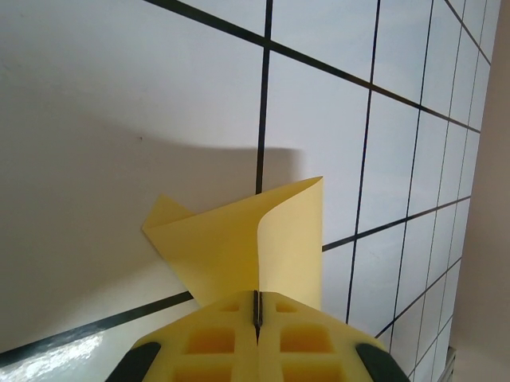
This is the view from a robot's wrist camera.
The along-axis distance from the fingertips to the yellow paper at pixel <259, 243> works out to 1.3 inches.
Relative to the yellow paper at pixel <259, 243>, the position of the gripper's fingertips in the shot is lower.
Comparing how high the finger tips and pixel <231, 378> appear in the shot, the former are higher.
